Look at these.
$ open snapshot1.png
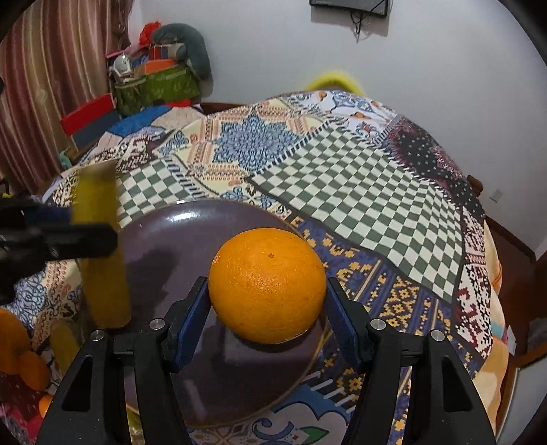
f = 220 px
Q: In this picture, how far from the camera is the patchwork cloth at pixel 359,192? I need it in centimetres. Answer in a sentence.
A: The image puts the patchwork cloth at pixel 359,192 at a depth of 24.4 cm.
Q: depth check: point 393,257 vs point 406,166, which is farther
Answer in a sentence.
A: Of point 393,257 and point 406,166, the camera is farther from point 406,166.
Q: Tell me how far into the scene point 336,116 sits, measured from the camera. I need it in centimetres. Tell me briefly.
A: The camera sees point 336,116 at a depth of 33.6 cm.
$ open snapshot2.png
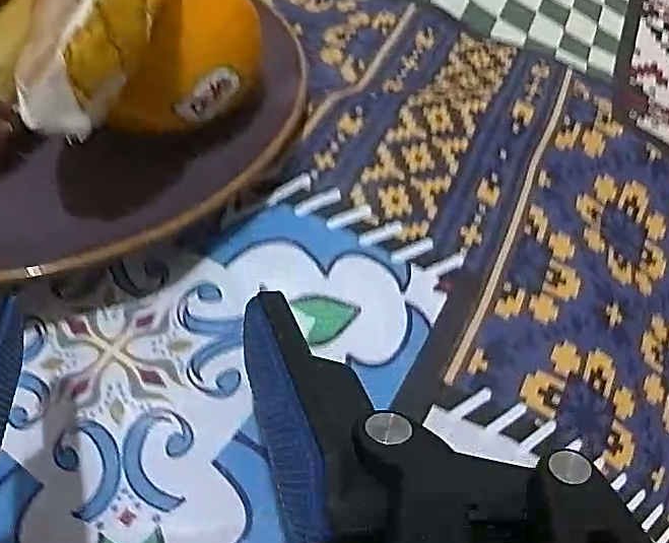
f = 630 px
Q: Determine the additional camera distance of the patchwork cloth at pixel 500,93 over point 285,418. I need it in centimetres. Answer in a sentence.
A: The depth offset of the patchwork cloth at pixel 500,93 relative to point 285,418 is 11.1 cm.
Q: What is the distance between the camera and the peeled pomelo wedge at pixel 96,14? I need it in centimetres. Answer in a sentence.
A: The peeled pomelo wedge at pixel 96,14 lies at roughly 12.3 cm from the camera.
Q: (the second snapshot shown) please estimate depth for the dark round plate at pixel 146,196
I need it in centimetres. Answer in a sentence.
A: Seen from the camera, the dark round plate at pixel 146,196 lies at a depth of 17.0 cm.
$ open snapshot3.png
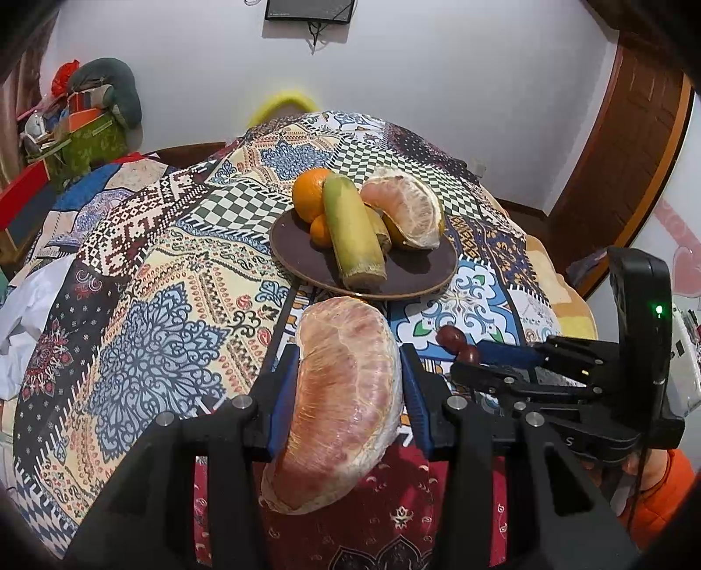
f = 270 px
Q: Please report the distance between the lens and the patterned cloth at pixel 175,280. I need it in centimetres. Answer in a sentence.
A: The image puts the patterned cloth at pixel 175,280 at a depth of 18.4 cm.
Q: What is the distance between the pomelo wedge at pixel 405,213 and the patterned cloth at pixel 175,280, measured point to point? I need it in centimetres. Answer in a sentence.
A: In the real scene, the pomelo wedge at pixel 405,213 and the patterned cloth at pixel 175,280 are separated by 21.2 cm, point to point.
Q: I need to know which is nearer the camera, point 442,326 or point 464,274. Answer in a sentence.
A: Of point 442,326 and point 464,274, the one in front from the camera's view is point 442,326.
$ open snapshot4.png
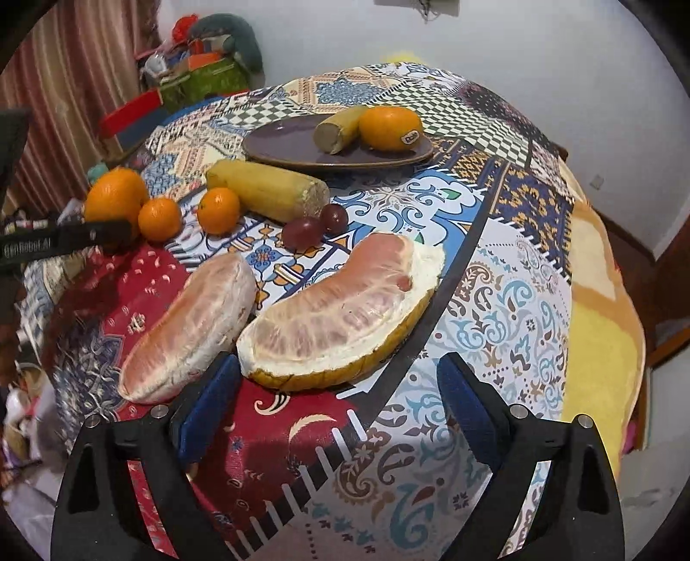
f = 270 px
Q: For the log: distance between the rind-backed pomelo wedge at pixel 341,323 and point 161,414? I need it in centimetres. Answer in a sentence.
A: Taking depth into account, the rind-backed pomelo wedge at pixel 341,323 and point 161,414 are 7.6 cm apart.
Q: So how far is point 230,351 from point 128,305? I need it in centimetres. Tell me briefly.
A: The straight-line distance between point 230,351 and point 128,305 is 8.6 cm.
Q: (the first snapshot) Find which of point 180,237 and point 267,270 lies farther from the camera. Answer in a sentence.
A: Comparing how far point 180,237 and point 267,270 are from the camera, the farther is point 180,237.
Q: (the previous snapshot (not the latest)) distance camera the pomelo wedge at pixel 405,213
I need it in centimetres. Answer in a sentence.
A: The pomelo wedge at pixel 405,213 sits 24.3 cm from the camera.
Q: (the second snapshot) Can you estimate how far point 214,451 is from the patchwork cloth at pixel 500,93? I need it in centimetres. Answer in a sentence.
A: distance from the patchwork cloth at pixel 500,93 to point 214,451 is roughly 15.0 cm
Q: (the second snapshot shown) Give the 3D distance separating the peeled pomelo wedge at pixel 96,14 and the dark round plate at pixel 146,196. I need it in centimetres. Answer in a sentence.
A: From the peeled pomelo wedge at pixel 96,14 to the dark round plate at pixel 146,196 it is 5.9 cm.
